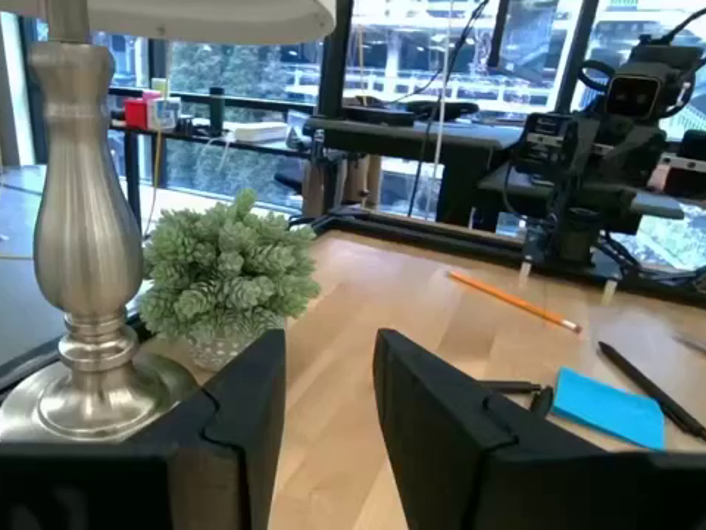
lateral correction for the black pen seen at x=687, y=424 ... right
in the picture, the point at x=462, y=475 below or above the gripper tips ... below
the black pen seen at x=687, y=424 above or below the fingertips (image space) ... below
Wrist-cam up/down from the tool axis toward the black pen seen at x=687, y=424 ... down
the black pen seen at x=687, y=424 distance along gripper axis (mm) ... 216
